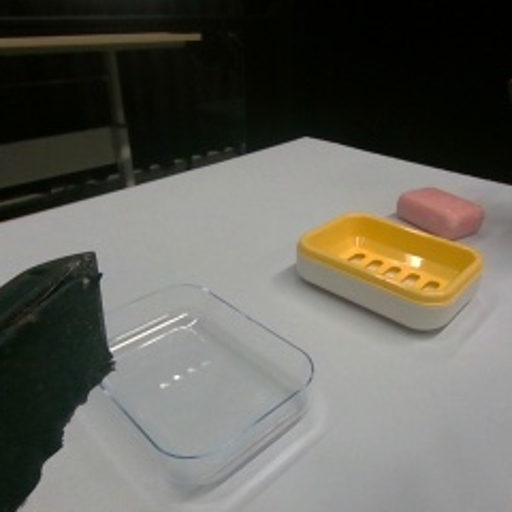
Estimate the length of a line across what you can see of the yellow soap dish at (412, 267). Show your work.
Physical span ≈ 13.2 cm
Edge pixels: (301, 240), (469, 296)
Span in the image = √((469 − 301)² + (296 − 240)²) = 177 px
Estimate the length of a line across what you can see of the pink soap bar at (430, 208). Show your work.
Physical span ≈ 8.5 cm
Edge pixels: (399, 196), (479, 228)
Span in the image = √((479 − 399)² + (228 − 196)²) = 86 px
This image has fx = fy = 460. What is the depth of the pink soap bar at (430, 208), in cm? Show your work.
Depth = focal length × physical span ÷ span in the image = 460 × 8.5 ÷ 86 = 45.5 cm
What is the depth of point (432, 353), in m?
0.310
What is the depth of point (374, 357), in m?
0.305
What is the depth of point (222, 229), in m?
0.475
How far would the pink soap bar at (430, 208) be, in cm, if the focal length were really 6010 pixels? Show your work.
Depth = focal length × physical span ÷ span in the image = 6010 × 8.5 ÷ 86 = 594.0 cm
